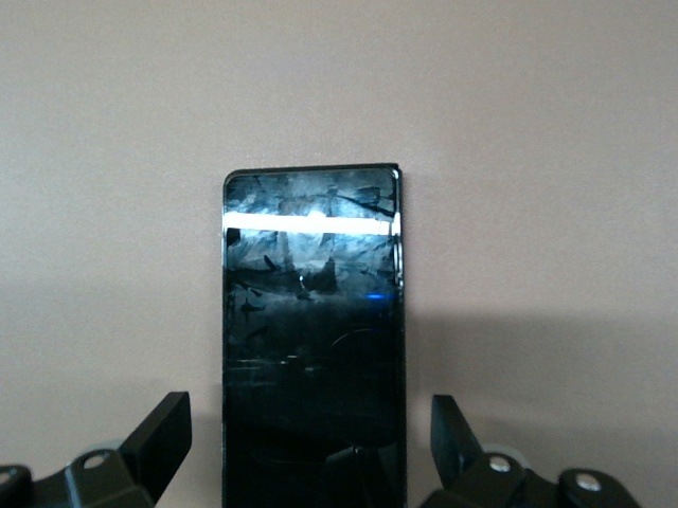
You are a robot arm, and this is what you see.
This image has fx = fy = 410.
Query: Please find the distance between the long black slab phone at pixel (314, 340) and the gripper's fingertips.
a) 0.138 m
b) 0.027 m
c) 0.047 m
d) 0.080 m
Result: b
